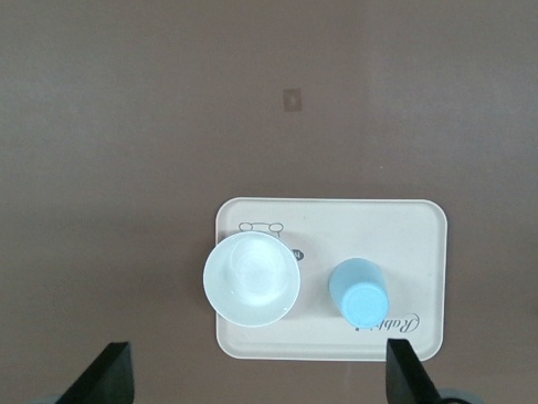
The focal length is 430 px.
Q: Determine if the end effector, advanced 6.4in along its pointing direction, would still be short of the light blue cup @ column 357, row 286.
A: Yep
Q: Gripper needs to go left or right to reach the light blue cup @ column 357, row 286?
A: right
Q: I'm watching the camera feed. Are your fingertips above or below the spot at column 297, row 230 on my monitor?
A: Below
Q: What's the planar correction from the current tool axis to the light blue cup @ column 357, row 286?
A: Right: 3.5in, down: 3.2in
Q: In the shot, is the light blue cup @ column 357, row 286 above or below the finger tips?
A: Above
